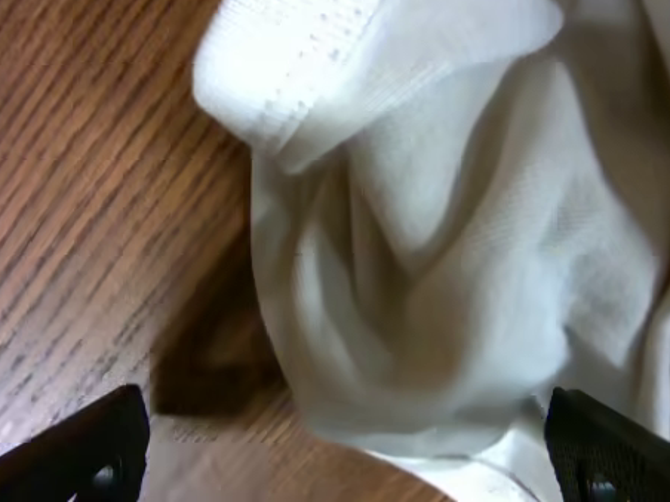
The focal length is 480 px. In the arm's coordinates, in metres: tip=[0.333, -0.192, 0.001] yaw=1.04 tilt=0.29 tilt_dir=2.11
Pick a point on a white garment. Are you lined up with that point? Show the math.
White garment: pixel (492, 193)
Spot straight below the gripper: (357, 410)
Gap right in the image ≈ 0.024 m
Gap up in the image ≈ 0.043 m
Image right, in the arm's axes = (cos(yaw), sin(yaw)) = (cos(1.04), sin(1.04)) = (0.506, 0.862)
Image up, in the arm's axes = (-sin(yaw), cos(yaw)) = (-0.862, 0.506)
Move = gap right * image right + gap up * image up = 0.024 * (0.506, 0.862) + 0.043 * (-0.862, 0.506) = (-0.025, 0.042) m
Goal = tip + move = (0.333, -0.192) + (-0.025, 0.042) = (0.308, -0.150) m
Distance to move = sqrt((-0.025)^2 + 0.042^2) = 0.049 m
Lined up (within 0.02 m)? 0.049 >= 0.02, so no
